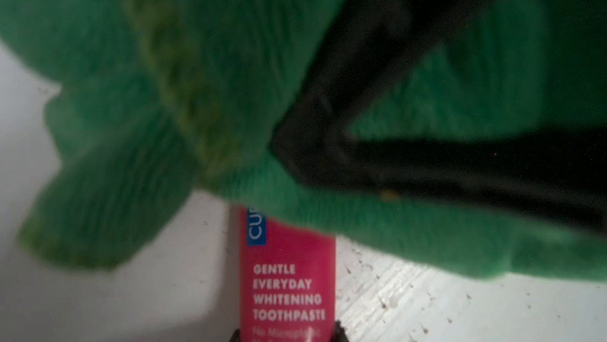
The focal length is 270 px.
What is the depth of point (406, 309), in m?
0.102
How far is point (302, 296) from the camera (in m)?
0.083
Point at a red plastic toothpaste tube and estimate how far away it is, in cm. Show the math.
Pixel: (286, 257)
Edge pixels: (240, 320), (334, 320)
Span in the image = 334 - 240 = 94 px
Real span: about 3.0 cm
Depth = focal length * real span / span in the image = 270 * 3.0 / 94 = 8.6 cm
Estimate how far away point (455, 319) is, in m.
0.103
